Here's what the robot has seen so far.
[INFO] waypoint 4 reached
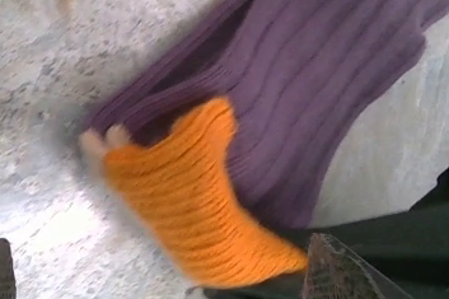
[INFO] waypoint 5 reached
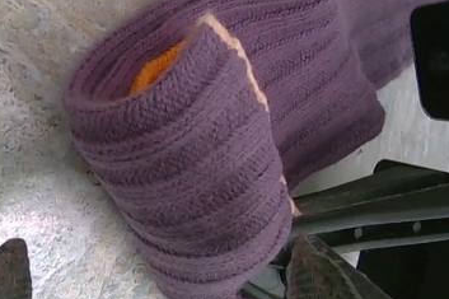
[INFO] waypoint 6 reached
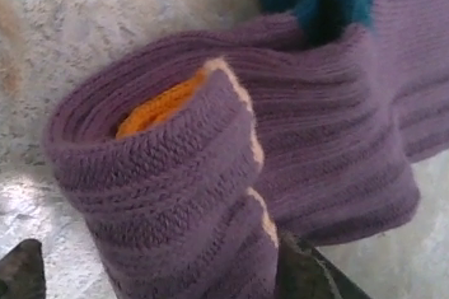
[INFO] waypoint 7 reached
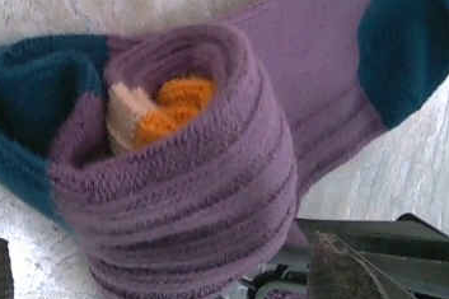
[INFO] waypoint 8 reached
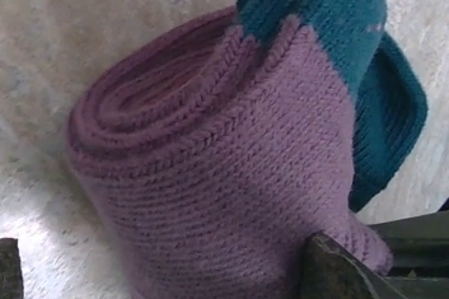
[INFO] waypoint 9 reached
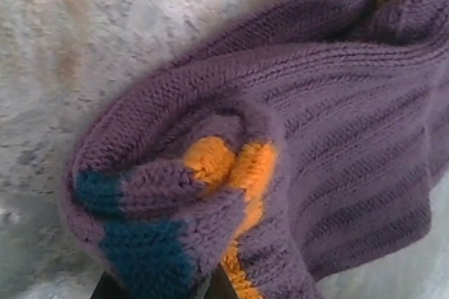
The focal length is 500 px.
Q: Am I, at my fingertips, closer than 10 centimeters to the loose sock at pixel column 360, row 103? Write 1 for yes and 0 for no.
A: 1
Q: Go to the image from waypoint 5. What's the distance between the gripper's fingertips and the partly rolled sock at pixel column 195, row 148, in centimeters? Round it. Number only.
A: 2
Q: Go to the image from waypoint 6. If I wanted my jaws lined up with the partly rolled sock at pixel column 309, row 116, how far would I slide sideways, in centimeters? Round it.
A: right: 4
